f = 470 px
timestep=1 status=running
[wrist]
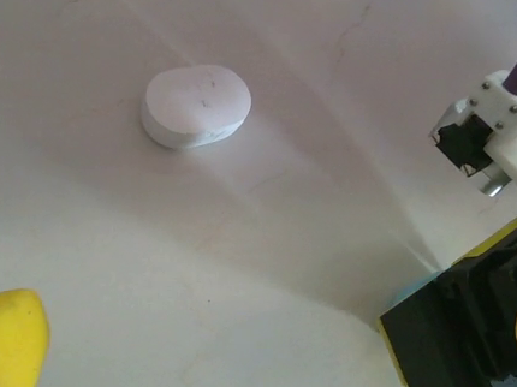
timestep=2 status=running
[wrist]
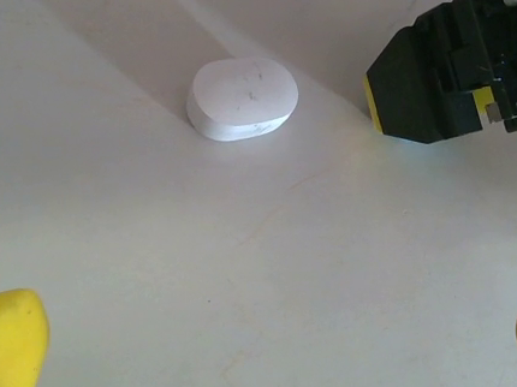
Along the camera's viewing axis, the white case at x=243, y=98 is 24 cm out.
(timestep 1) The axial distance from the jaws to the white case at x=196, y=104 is 16 cm.
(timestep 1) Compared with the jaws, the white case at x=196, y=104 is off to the left.
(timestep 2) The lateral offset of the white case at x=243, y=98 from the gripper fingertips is 2 cm left.
